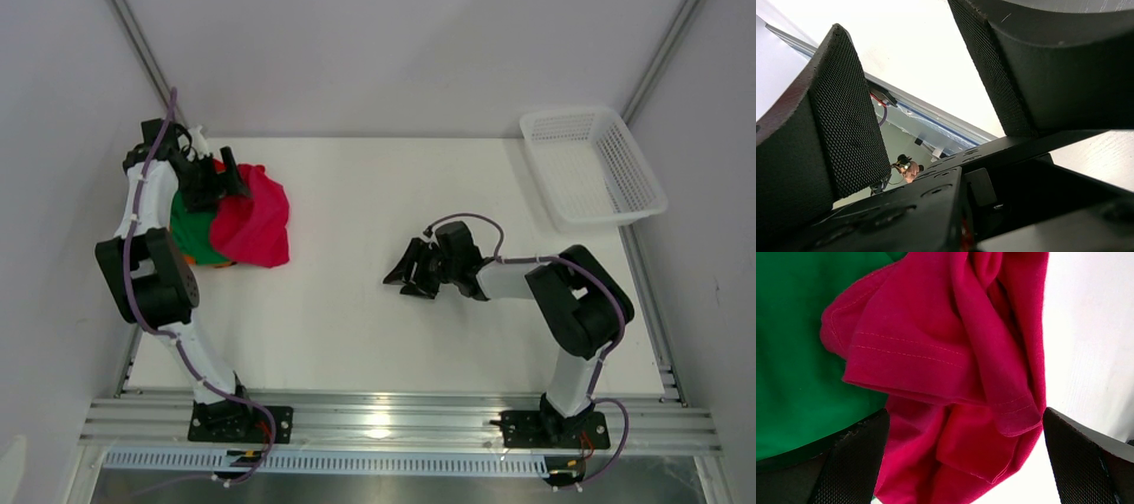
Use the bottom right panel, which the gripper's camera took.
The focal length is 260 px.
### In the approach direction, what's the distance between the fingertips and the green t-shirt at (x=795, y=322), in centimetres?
About 3.4 centimetres.

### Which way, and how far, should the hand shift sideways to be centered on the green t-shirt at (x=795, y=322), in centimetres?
9.0 centimetres to the left.

